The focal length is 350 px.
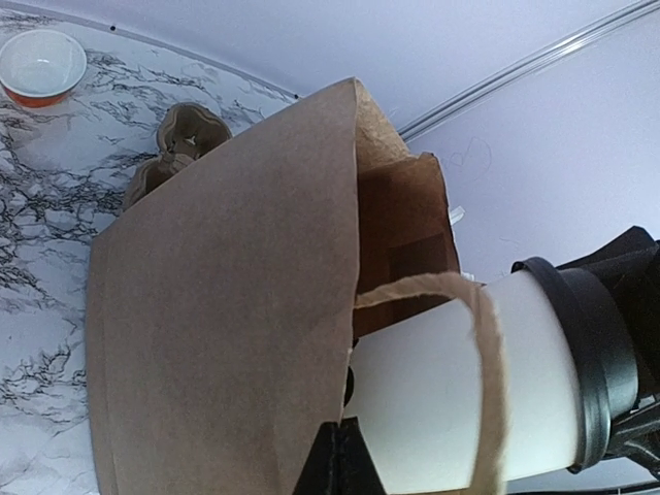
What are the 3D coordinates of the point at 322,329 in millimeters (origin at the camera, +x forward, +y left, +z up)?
(115, 5, -25)

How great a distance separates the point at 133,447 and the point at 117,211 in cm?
27.2

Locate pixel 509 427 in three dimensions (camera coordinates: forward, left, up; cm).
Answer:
(8.7, -5.2, -5.2)

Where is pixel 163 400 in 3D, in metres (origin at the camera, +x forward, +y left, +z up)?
(0.167, 0.097, -0.082)

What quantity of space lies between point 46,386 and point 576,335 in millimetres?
393

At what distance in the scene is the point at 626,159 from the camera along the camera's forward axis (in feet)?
1.786

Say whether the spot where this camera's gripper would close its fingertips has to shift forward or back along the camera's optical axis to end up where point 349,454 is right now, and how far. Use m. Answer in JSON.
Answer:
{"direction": "back", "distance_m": 0.020}

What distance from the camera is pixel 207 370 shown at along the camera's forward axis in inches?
5.79

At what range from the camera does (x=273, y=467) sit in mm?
114

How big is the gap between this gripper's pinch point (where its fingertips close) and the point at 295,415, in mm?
26

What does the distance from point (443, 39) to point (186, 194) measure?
0.673m

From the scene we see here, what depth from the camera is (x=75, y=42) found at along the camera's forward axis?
0.969 ft

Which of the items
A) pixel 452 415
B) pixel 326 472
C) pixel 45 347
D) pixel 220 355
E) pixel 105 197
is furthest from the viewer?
pixel 105 197

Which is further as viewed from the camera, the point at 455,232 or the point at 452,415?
the point at 455,232

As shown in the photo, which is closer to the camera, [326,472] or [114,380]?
[326,472]

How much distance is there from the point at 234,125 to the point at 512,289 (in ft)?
1.740

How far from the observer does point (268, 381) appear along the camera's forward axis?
0.408 feet

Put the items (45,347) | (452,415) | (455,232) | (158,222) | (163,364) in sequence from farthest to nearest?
1. (455,232)
2. (45,347)
3. (158,222)
4. (163,364)
5. (452,415)

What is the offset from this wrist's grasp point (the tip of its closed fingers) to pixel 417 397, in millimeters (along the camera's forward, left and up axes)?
(14, -26, 6)

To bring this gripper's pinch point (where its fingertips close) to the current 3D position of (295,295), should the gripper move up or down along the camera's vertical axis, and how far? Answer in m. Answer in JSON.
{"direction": "up", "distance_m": 0.038}

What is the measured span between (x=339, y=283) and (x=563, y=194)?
0.741 metres

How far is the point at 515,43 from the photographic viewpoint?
0.630 m

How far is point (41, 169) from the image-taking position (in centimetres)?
28.9

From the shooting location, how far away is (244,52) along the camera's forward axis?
0.567 m

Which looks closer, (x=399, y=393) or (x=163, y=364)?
(x=399, y=393)

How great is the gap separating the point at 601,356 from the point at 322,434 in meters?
0.084

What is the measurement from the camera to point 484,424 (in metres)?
0.091
